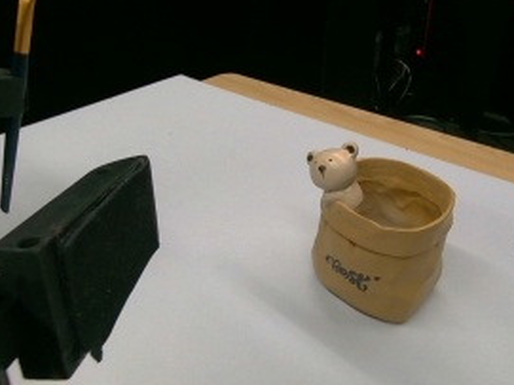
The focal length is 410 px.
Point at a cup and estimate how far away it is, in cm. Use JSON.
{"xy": [385, 239], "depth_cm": 21.9}
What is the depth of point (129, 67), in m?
1.273
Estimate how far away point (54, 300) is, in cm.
6.1
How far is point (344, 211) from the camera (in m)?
0.232
